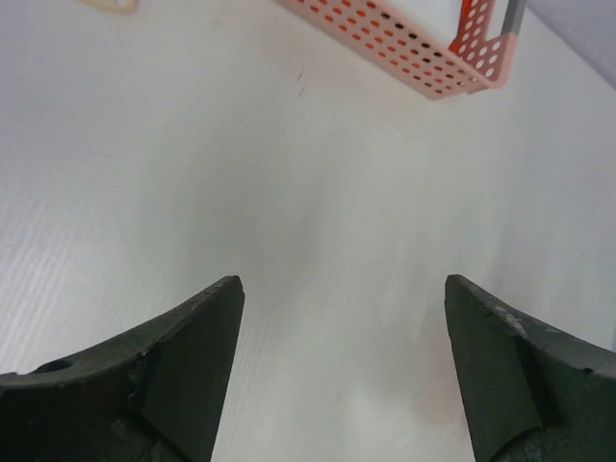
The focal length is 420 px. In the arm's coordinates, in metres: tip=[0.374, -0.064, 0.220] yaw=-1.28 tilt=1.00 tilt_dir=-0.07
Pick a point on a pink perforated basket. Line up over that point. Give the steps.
Pink perforated basket: pixel (442, 69)
Spot straight below the gripper: (217, 261)
Offset right in the image ≈ 0.191 m
Offset up in the image ≈ 0.174 m
Image right, in the arm's axes = (cos(yaw), sin(yaw)) = (cos(-1.28), sin(-1.28)) = (0.287, -0.958)
Image up, in the arm's axes = (-sin(yaw), cos(yaw)) = (0.958, 0.287)
Move = offset right × image right + offset up × image up = 0.191 × (0.287, -0.958) + 0.174 × (0.958, 0.287) = (0.222, -0.133) m
Target = tip + move = (0.374, -0.064) + (0.222, -0.133) = (0.596, -0.197) m
Length of the move = √(0.222² + (-0.133)²) = 0.259 m
Already lined up (within 0.02 m)? 0.259 ≥ 0.02, so no
